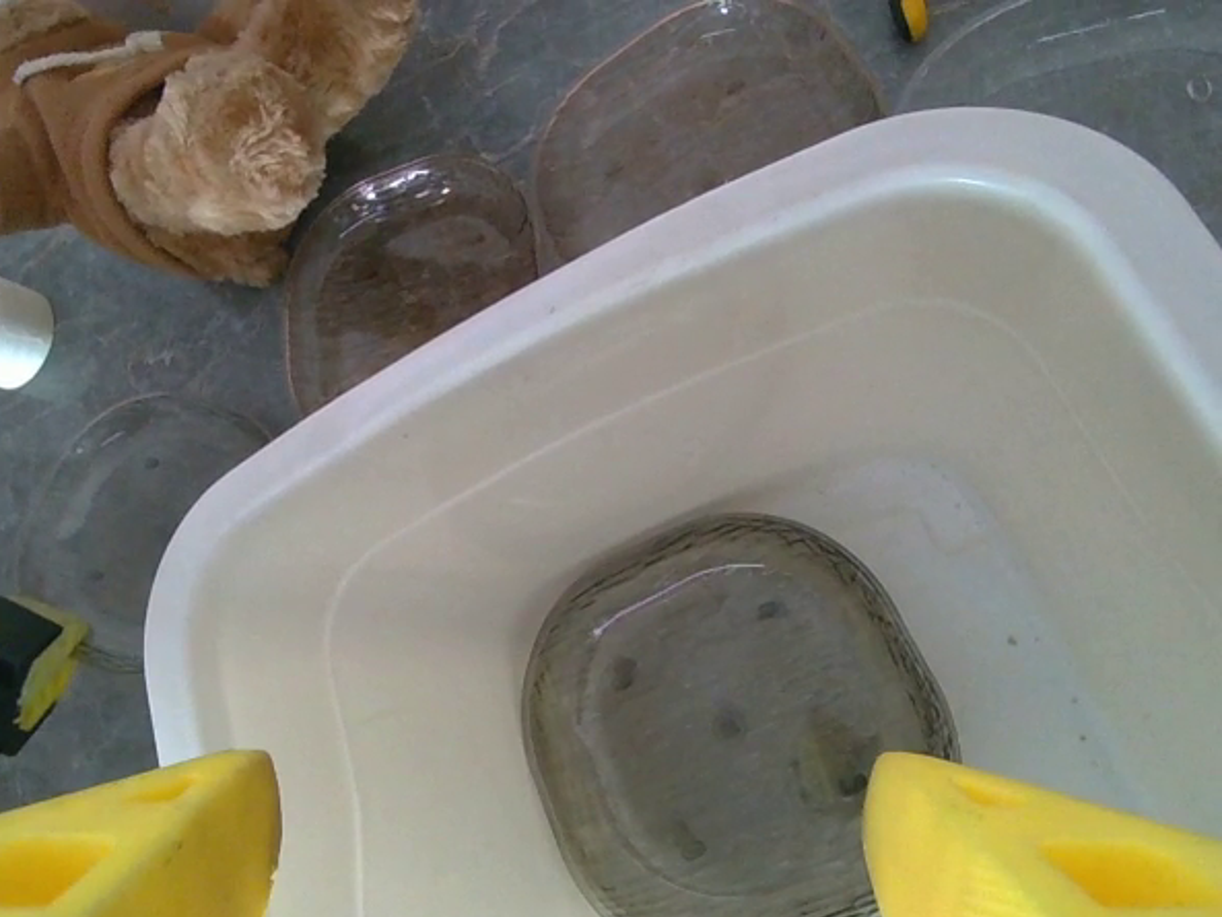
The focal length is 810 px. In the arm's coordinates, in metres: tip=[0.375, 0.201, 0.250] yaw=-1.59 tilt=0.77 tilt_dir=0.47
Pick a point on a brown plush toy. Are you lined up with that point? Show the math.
Brown plush toy: at (176, 145)
Going straight down, the gripper lands at: (823, 702)
Error right in the picture ≈ -0.213 m
Error up in the picture ≈ 0.209 m
Picture right, in the arm's axes = (cos(yaw), sin(yaw)) = (cos(-1.59), sin(-1.59)) = (-0.019, -1.000)
Picture up, in the arm's axes = (-sin(yaw), cos(yaw)) = (1.000, -0.019)
Move = error right × picture right + error up × picture up = -0.213 × (-0.019, -1.000) + 0.209 × (1.000, -0.019) = (0.213, 0.209) m
New position = tip + move = (0.375, 0.201) + (0.213, 0.209) = (0.588, 0.410) m
Length of the move = √(0.213² + 0.209²) = 0.298 m
Lined up (within 0.02 m)? 0.298 ≥ 0.02, so no
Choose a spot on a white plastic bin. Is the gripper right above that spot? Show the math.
White plastic bin: at (926, 341)
Going straight down, the gripper lands at: (823, 702)
Error right in the picture ≈ 0.044 m
Error up in the picture ≈ 0.094 m
Picture right, in the arm's axes = (cos(yaw), sin(yaw)) = (cos(-1.59), sin(-1.59)) = (-0.019, -1.000)
Picture up, in the arm's axes = (-sin(yaw), cos(yaw)) = (1.000, -0.019)
Move = error right × picture right + error up × picture up = 0.044 × (-0.019, -1.000) + 0.094 × (1.000, -0.019) = (0.093, -0.046) m
New position = tip + move = (0.375, 0.201) + (0.093, -0.046) = (0.468, 0.155) m
Length of the move = √(0.093² + (-0.046)²) = 0.104 m
Lined up (within 0.02 m)? 0.104 ≥ 0.02, so no
